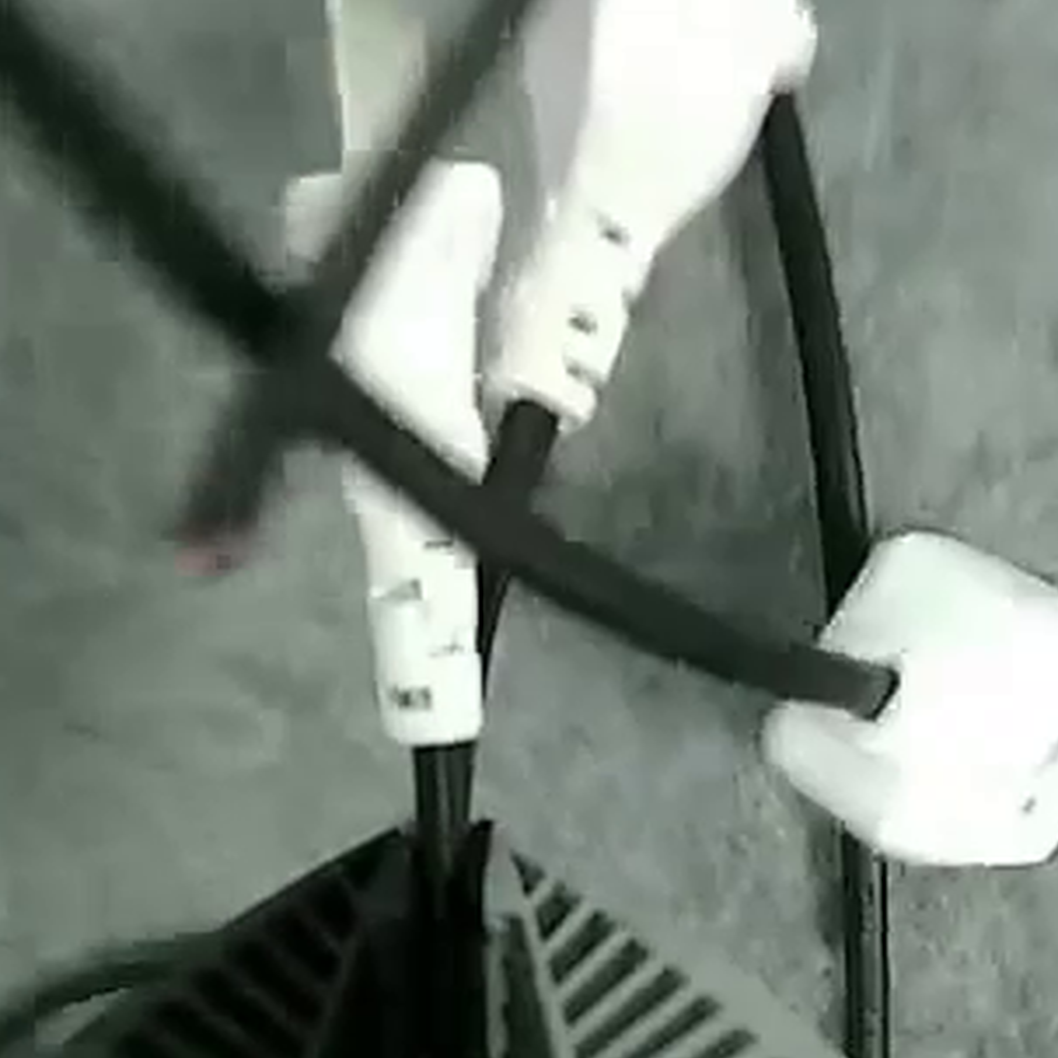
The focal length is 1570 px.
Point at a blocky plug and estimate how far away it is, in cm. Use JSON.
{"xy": [972, 710], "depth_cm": 16.4}
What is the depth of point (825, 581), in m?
0.19
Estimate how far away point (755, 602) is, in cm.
19.1
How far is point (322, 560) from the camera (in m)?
0.20
